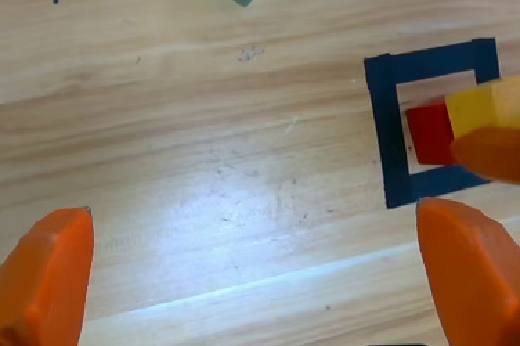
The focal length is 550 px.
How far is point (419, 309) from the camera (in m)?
0.385
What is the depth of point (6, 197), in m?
0.322
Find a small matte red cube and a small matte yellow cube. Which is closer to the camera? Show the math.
Small matte red cube: pixel (428, 119), depth: about 35.3 cm
Small matte yellow cube: pixel (515, 101), depth: about 29.8 cm
Compare the depths: 29.8 < 35.3
Closer to the camera: small matte yellow cube
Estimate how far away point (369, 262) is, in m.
0.375
